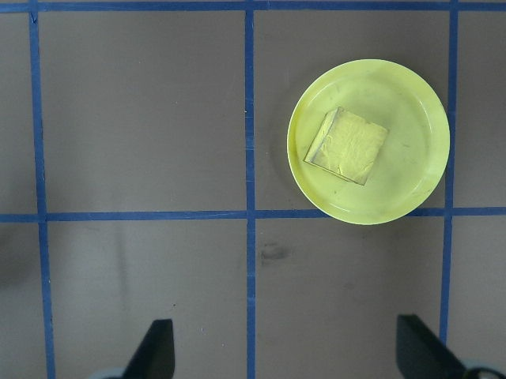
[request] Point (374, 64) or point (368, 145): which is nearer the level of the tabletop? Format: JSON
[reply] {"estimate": "point (374, 64)"}
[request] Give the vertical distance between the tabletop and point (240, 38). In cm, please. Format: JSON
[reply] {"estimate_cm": 0.0}
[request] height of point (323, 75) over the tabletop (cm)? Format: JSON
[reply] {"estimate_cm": 1.7}
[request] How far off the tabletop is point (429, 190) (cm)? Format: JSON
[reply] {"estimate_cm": 1.7}
